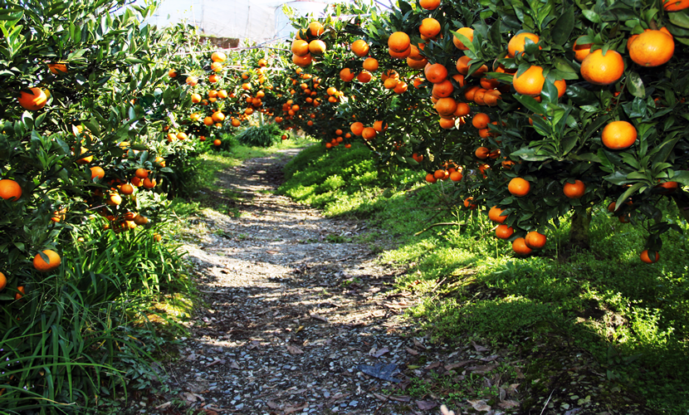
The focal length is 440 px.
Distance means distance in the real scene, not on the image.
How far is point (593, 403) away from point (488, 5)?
82.1 inches

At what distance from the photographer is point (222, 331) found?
3.84m

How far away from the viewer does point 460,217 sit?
609 cm

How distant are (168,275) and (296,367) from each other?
1.56m

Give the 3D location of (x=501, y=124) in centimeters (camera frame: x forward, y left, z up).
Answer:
(197, -71, 37)

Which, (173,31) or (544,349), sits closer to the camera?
(544,349)

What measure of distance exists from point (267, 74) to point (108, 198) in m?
5.98

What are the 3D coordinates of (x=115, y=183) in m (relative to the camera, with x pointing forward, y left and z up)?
(3.45, 1.81, 0.19)

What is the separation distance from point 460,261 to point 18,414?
12.7 ft

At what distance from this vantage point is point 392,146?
403cm

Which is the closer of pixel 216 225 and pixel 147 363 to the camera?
pixel 147 363

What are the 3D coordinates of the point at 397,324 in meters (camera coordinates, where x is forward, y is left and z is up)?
(3.86, -0.47, -1.03)

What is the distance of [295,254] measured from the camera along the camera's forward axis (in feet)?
20.6

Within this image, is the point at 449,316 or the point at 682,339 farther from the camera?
the point at 449,316

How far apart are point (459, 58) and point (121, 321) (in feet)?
9.11

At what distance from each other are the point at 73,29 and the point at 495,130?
7.43 feet

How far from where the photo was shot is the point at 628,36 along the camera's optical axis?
58.6 inches

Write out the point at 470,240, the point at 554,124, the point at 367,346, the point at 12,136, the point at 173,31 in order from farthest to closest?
the point at 173,31 > the point at 470,240 > the point at 367,346 > the point at 12,136 > the point at 554,124

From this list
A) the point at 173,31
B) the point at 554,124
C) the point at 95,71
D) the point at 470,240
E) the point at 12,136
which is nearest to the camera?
the point at 554,124

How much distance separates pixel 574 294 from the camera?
3537mm

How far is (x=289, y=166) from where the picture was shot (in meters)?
14.2

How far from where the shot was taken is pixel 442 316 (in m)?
3.75

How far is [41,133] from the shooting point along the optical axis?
282cm
